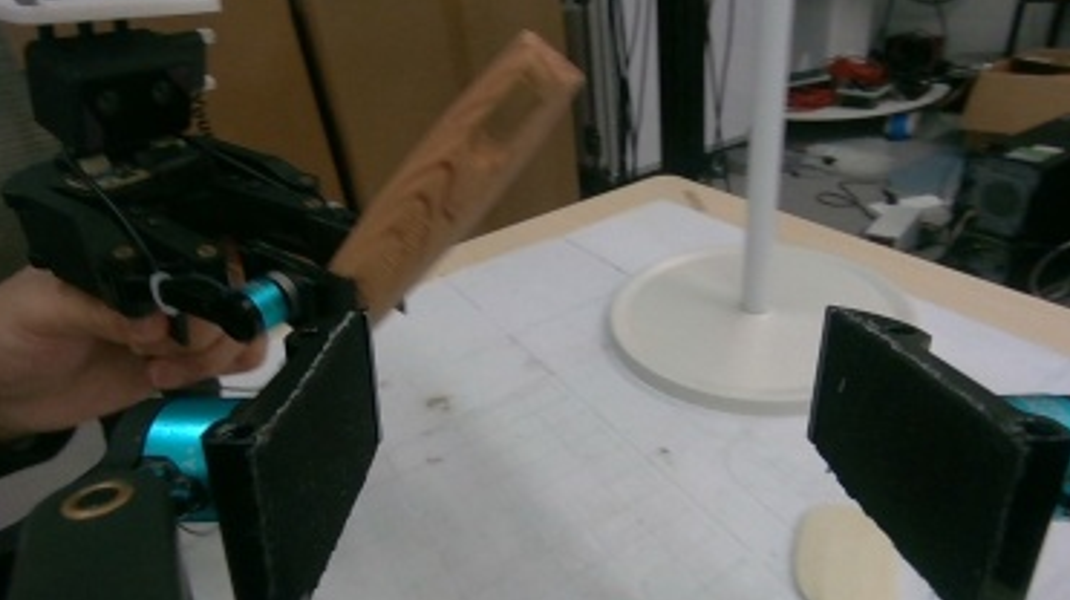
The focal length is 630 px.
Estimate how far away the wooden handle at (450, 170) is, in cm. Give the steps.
Real span ≈ 2.3 cm
Opposite edges: (419, 145), (491, 204)
Span in the image = √((491 - 419)² + (204 - 145)²) = 93 px
Distance = focal length · real span / span in the image = 630 · 2.3 / 93 = 15.6 cm
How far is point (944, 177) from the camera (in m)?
2.198
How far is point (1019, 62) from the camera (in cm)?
225.8
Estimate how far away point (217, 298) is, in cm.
17.3
